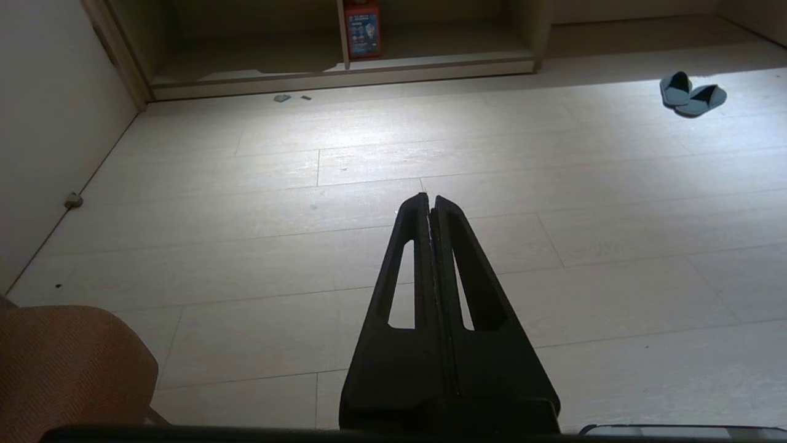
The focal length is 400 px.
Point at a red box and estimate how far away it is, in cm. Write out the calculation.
Position in the image: (361, 37)
Edge pixels: (345, 29), (379, 27)
Size in the image = √((379 - 345)² + (29 - 27)²) = 34 px
True size ≈ 13.9 cm
Distance = focal length · true size / size in the image = 400 · 13.9 / 34 = 163.5 cm
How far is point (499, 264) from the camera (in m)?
0.974
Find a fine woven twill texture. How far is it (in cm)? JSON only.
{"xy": [77, 362], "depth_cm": 37.3}
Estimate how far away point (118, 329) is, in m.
0.416
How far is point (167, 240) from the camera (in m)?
1.064
